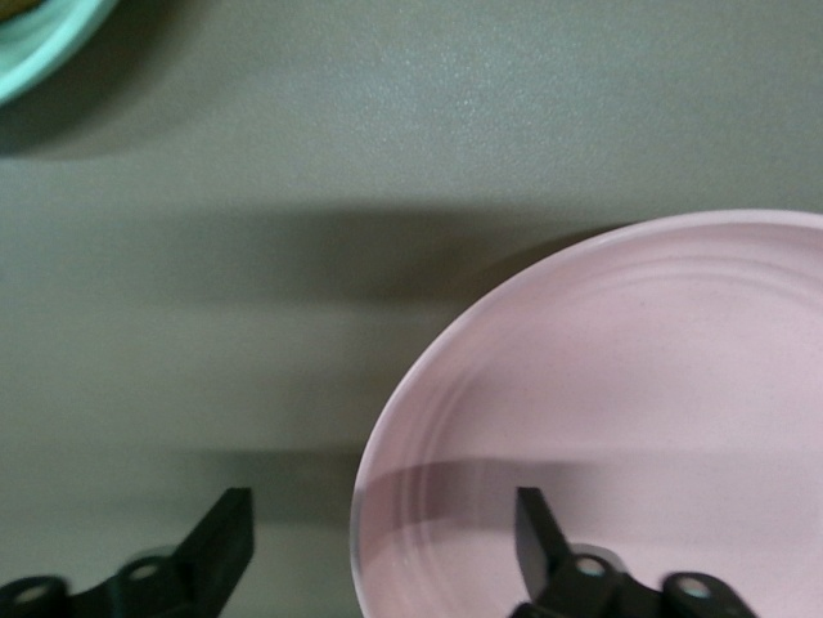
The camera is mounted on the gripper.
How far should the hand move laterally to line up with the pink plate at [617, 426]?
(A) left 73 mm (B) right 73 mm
(B)

